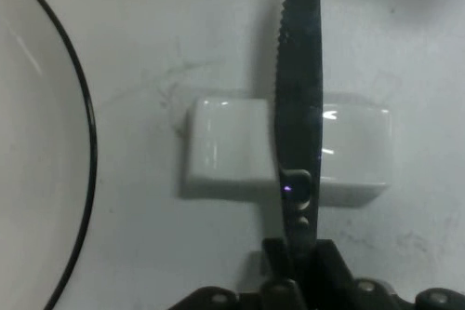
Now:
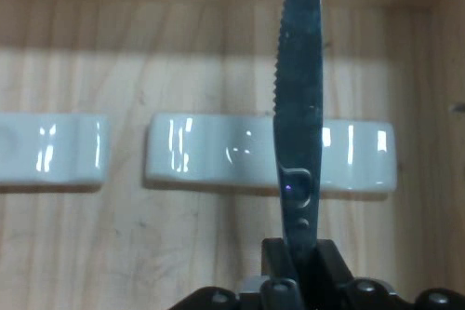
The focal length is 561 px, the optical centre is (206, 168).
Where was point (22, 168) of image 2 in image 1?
out of view
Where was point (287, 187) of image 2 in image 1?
moved
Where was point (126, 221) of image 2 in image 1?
out of view
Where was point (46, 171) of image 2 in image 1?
out of view
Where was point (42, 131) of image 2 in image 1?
out of view
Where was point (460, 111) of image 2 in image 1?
out of view
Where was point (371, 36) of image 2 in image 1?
out of view
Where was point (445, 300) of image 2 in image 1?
on the gripper
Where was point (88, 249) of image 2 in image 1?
out of view
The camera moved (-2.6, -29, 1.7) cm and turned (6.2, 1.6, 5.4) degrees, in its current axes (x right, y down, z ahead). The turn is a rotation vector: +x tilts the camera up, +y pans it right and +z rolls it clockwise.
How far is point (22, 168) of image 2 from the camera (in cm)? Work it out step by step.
Match in image 1: out of view, so can't triangulate
Estimated depth ≈ 26.1 cm
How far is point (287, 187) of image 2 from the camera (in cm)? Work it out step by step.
Match in image 1: it moved, so can't triangulate
Estimated depth ≈ 17.3 cm
